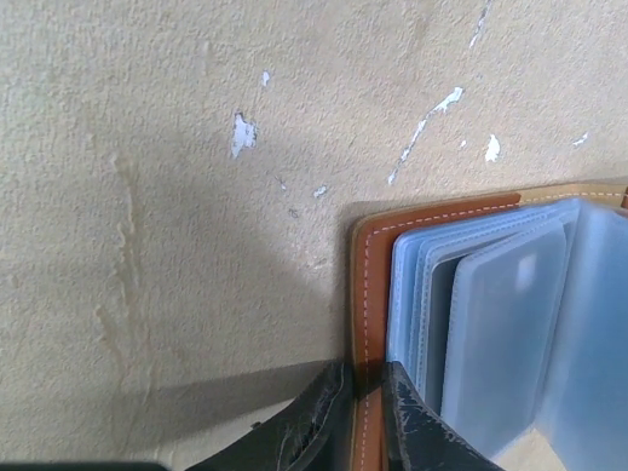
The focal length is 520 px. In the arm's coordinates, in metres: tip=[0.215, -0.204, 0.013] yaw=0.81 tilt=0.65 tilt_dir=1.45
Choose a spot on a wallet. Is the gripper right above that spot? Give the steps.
Wallet: pixel (432, 265)
Where the gripper would land: (354, 362)
Error right in the image ≈ 0.018 m
Error up in the image ≈ 0.032 m
Image right, in the arm's axes = (cos(yaw), sin(yaw)) = (cos(0.81), sin(0.81)) = (0.689, 0.724)
Image up, in the arm's axes = (-sin(yaw), cos(yaw)) = (-0.724, 0.689)
Move = error right · image right + error up · image up = 0.018 · (0.689, 0.724) + 0.032 · (-0.724, 0.689) = (-0.011, 0.035) m
Goal = tip + move = (0.215, -0.204) + (-0.011, 0.035) = (0.204, -0.169) m
Length of the move = √((-0.011)² + 0.035²) = 0.037 m
Lined up (within 0.02 m)? 0.037 ≥ 0.02, so no
